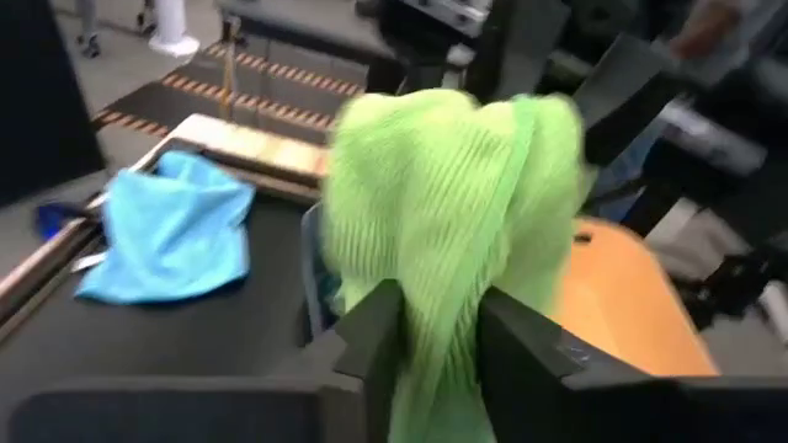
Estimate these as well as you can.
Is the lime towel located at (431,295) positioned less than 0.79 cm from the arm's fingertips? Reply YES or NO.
NO
